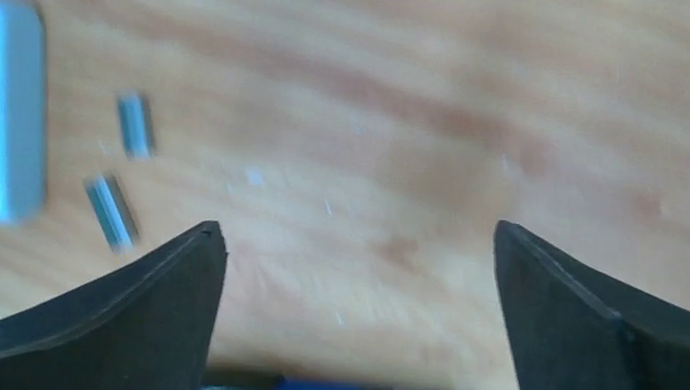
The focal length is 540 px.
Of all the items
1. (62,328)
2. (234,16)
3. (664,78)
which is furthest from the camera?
(234,16)

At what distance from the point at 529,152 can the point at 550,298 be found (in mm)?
142

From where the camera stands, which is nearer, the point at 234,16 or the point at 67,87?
the point at 234,16

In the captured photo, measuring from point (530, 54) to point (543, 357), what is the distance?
0.510ft

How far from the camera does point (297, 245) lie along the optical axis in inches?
10.24

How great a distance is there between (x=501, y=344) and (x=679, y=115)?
0.126 m

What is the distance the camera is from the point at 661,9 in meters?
0.214

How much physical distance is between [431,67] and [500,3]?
4.0 centimetres

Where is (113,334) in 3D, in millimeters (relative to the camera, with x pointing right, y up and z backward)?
(-36, -21, -85)

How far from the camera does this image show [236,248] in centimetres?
26.6

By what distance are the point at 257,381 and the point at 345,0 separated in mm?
186

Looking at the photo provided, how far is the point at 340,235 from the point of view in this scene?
0.255 metres

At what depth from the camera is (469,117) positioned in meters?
0.236

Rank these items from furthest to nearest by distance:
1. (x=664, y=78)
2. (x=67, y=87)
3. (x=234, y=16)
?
(x=67, y=87) > (x=234, y=16) > (x=664, y=78)

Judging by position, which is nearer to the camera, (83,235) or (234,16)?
(234,16)

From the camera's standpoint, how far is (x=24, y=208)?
0.881ft

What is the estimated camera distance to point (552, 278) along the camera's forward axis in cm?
10.1

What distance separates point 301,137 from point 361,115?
30 mm

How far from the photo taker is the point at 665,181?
0.738 feet

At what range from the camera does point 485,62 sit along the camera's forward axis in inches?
9.08

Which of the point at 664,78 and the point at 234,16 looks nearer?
the point at 664,78

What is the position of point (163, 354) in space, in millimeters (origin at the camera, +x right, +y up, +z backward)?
(-35, -30, -106)

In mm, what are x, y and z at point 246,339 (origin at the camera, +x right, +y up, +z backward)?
(-49, -71, -273)
